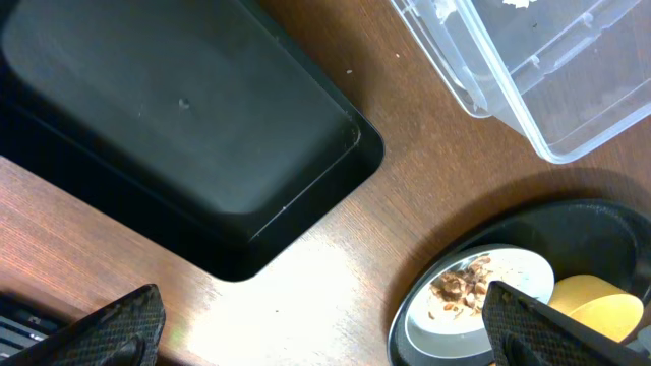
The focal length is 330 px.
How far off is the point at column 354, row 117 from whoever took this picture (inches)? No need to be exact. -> 11 in
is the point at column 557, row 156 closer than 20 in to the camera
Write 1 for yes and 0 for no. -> 1
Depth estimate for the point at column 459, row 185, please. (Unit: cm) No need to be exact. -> 33 cm
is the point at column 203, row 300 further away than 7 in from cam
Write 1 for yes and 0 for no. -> 1
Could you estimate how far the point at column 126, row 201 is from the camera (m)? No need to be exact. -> 0.28 m
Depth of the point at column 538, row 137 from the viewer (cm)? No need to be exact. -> 19 cm
